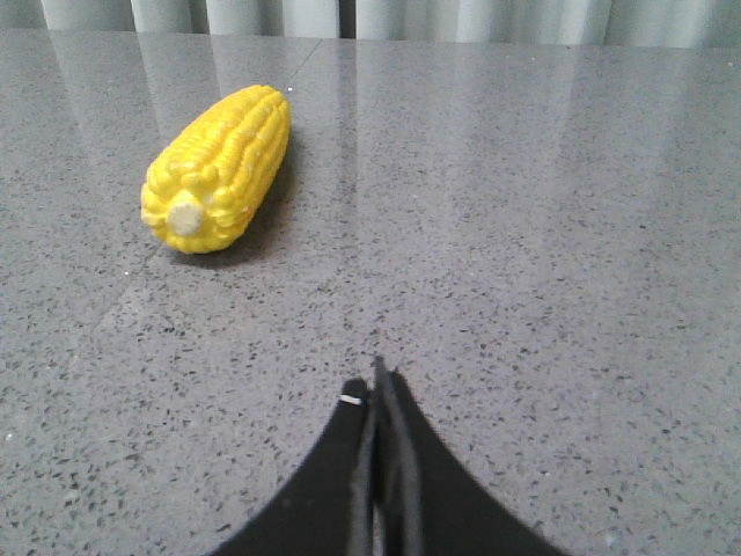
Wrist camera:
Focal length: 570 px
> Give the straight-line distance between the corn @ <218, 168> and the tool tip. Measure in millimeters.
159 mm in a straight line.
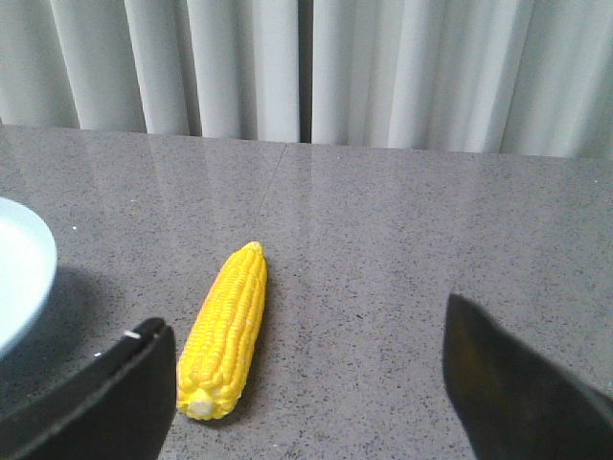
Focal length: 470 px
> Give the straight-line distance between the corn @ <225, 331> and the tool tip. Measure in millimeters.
220 mm in a straight line.
